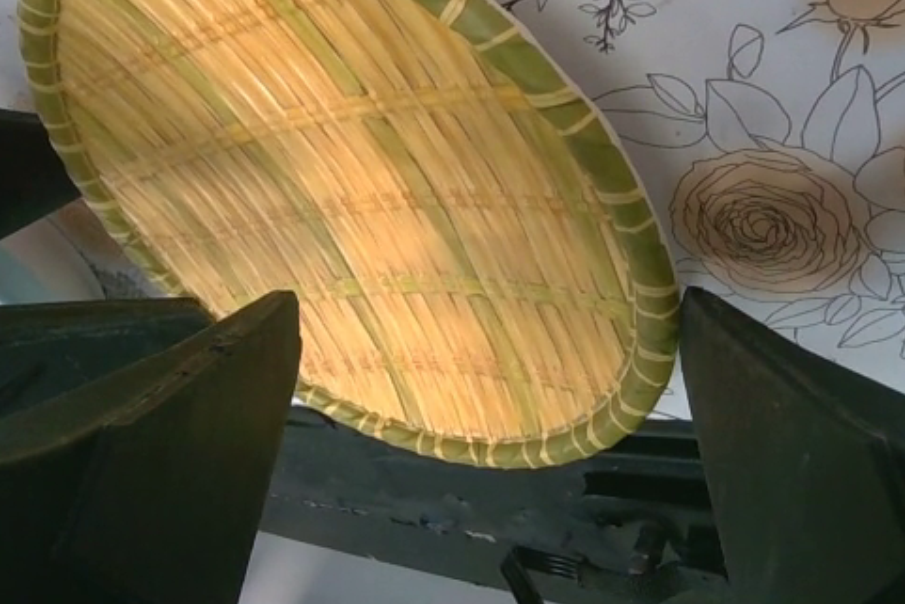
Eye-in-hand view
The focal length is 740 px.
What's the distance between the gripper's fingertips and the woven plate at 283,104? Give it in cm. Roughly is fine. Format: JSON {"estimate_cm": 7}
